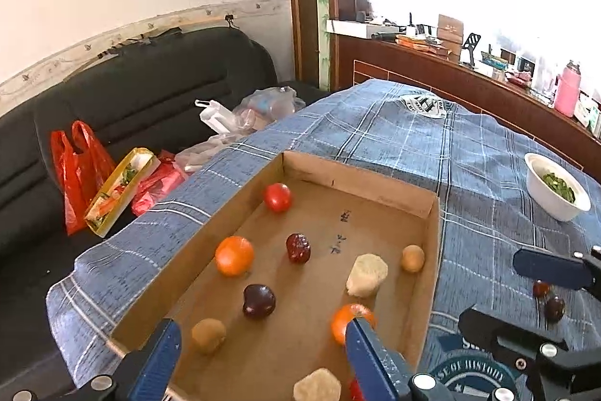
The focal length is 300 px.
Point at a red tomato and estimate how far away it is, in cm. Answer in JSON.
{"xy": [277, 198], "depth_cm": 31.9}
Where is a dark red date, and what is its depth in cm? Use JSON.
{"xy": [298, 247], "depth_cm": 27.5}
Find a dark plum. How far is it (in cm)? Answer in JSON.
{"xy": [259, 300], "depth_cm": 23.3}
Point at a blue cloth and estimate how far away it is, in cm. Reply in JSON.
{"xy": [494, 160], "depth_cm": 40.5}
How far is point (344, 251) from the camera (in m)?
0.290
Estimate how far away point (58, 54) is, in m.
0.818
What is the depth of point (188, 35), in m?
1.013
